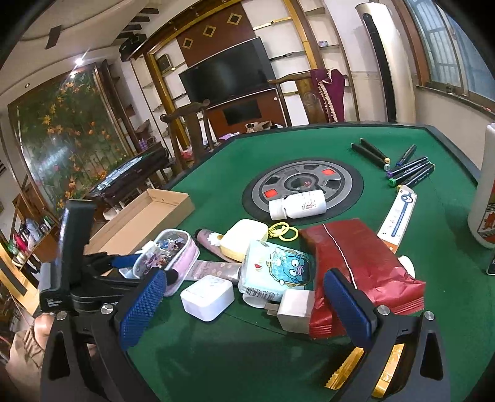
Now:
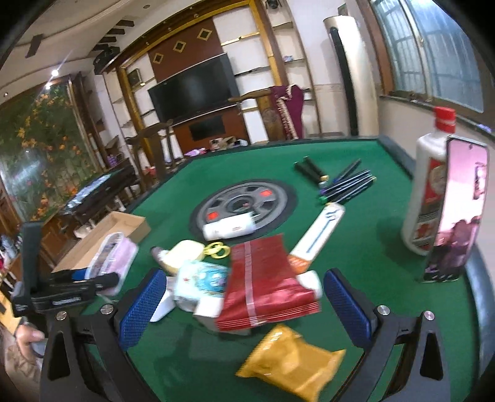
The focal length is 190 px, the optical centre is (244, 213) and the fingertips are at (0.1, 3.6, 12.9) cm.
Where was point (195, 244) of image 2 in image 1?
[258, 224]
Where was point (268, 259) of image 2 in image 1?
[361, 243]
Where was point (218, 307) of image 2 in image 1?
[308, 303]
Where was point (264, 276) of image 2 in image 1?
[365, 264]
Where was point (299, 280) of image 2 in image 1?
[405, 269]
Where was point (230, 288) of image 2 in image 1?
[320, 278]
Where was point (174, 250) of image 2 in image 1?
[232, 231]
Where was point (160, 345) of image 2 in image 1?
[214, 349]
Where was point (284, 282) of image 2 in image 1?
[393, 272]
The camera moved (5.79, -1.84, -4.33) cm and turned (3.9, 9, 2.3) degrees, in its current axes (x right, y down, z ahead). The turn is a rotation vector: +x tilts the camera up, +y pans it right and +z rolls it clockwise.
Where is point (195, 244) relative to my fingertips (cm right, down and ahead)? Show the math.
In image 1: (258, 224)
Lens distortion: small
With the camera's turn undone = (258, 224) rotated by (-3.9, -9, -2.3) degrees = (229, 237)
Parallax in x = 229 - 195 = 34 px
Pixels from centre = 229 - 244 = -15 px
Depth = (focal length * move right - pixels from centre * move ahead) / parallax = (190 * 5.79 - (-15) * (-4.33)) / 34 = (1100.1 - 64.95) / 34 = 1035.15 / 34 = 30.4 cm
Right of the camera: about -8.1 cm
Down from the camera: about 5.2 cm
Offset = (right, down, depth) - fingertips = (-8.1, 5.2, 30.4) - (0.1, 3.6, 12.9) = (-8.2, 1.6, 17.5) cm
Between the fingers? no
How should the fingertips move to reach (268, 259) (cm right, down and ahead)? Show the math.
In image 1: (361, 243)
Lens distortion: too large to triangulate
Depth: about 20.6 cm
Right of the camera = (x - centre x) * depth / focal length = (268 - 244) * 20.6 / 190 = 2.6 cm
Down from the camera = (y - centre y) * depth / focal length = (259 - 213) * 20.6 / 190 = 5.0 cm
Offset = (right, down, depth) - fingertips = (2.6, 5.0, 20.6) - (0.1, 3.6, 12.9) = (2.5, 1.4, 7.7) cm
Between the fingers? no
